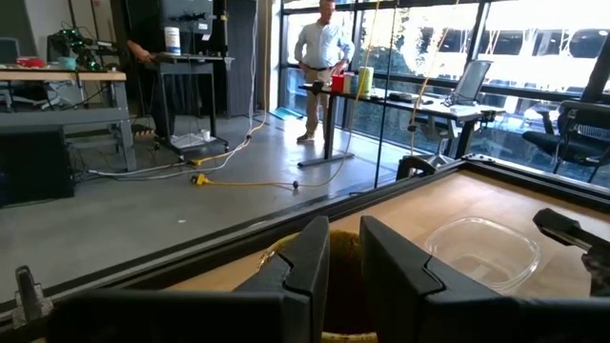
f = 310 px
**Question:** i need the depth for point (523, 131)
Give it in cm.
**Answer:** 254.2 centimeters.

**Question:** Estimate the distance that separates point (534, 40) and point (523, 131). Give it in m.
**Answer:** 0.709 meters.

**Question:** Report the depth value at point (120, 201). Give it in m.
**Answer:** 2.005 meters.

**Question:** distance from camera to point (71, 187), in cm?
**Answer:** 205.2 centimeters.

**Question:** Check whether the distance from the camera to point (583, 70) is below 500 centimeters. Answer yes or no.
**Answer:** Yes.

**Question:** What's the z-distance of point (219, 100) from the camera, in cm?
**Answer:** 373.2 centimeters.

